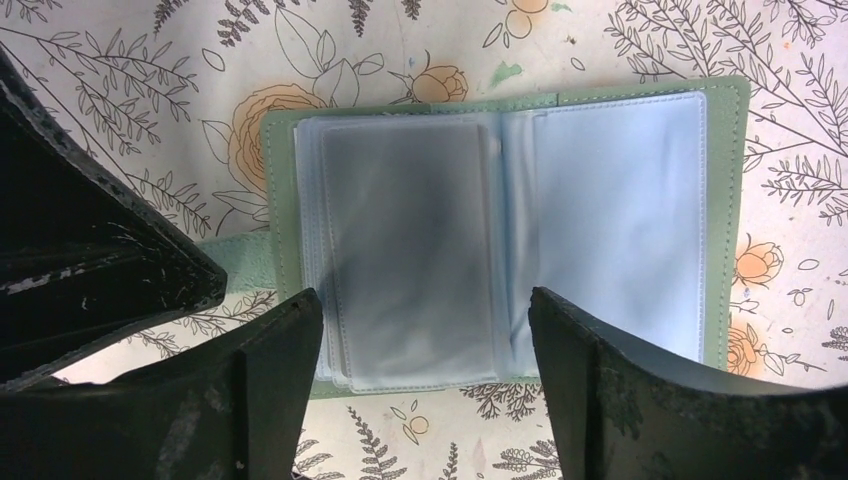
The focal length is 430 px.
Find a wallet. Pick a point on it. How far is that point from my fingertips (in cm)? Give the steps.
Where the fingertips would meet: pixel (425, 298), depth ≈ 14.9 cm
Wallet: pixel (449, 205), depth ≈ 14.7 cm
Forward = object depth − fingertip depth = 14.7 − 14.9 = -0.2 cm
Right of the fingertips ≈ 0.8 cm
Down from the fingertips ≈ -3.2 cm
Total distance = √(forward² + right² + down²) = √((-0.2)² + 0.8² + (-3.2)²) = 3.3 cm
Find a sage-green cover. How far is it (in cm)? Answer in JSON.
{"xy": [725, 90], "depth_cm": 15.6}
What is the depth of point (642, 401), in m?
0.072
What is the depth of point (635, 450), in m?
0.074
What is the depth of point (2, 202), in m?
0.083
